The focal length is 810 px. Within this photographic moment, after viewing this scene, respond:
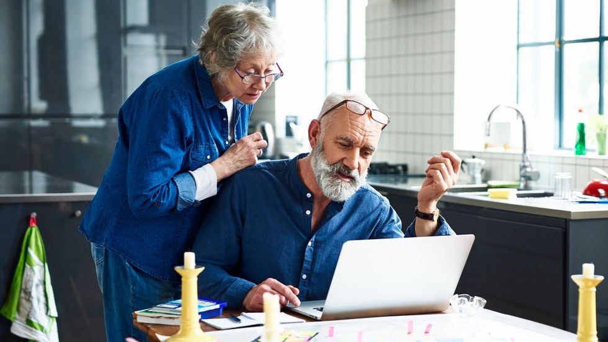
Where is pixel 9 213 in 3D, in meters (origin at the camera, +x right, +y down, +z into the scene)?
(-1.27, 0.18, 3.50)

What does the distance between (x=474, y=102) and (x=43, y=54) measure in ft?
9.27

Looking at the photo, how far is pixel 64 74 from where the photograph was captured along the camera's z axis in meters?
5.41

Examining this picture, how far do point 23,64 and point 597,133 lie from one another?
11.8 ft

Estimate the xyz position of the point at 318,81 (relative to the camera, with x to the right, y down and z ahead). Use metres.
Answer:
(0.14, -0.87, 7.88)

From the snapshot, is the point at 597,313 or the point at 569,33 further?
the point at 569,33

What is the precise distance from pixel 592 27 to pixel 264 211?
10.1 ft

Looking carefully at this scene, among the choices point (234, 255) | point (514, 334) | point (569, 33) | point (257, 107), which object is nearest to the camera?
point (514, 334)

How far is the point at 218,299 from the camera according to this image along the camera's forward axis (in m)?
2.01

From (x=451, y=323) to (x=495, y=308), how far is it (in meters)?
2.06

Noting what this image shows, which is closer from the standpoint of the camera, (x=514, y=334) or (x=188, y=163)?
(x=514, y=334)

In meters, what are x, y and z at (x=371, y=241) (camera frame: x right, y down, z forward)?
(0.14, 0.15, 1.71)

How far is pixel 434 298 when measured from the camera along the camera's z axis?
1.89 m

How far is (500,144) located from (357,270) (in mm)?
3228

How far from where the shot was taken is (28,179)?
4680 mm

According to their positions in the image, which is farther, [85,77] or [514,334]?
[85,77]

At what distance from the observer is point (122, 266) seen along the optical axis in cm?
228

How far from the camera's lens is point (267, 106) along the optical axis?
808cm

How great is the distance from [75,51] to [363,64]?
8.93 feet

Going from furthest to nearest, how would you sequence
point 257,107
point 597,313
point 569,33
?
1. point 257,107
2. point 569,33
3. point 597,313

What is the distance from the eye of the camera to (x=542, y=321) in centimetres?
349

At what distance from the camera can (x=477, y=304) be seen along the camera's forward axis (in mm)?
1852

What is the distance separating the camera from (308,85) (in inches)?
310
